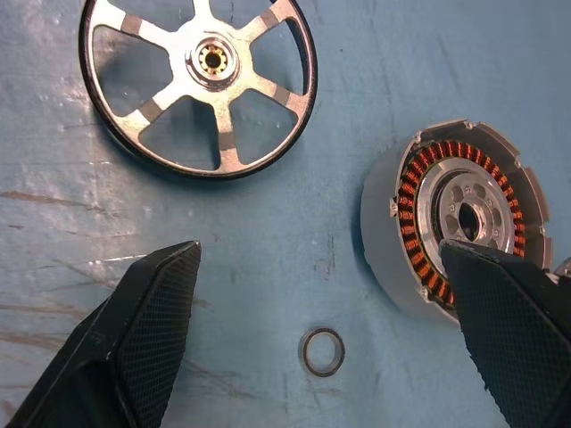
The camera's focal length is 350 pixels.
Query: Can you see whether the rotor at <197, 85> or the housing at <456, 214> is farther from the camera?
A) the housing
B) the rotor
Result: A) the housing
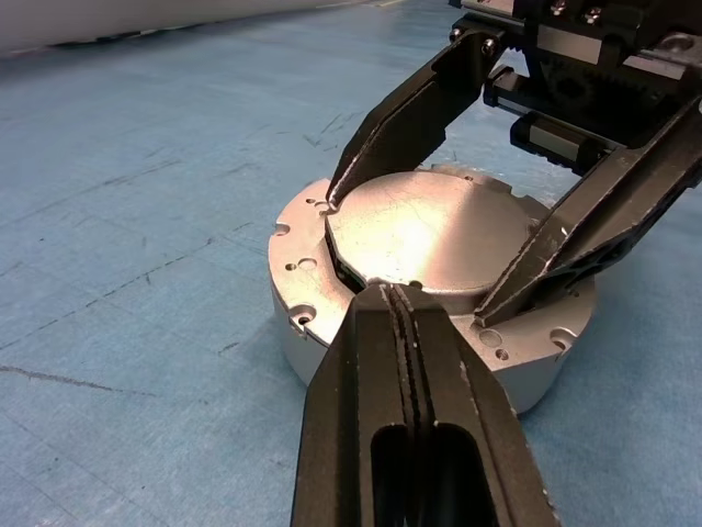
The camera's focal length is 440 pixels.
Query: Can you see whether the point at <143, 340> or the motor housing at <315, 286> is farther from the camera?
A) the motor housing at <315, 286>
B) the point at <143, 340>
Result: B) the point at <143, 340>
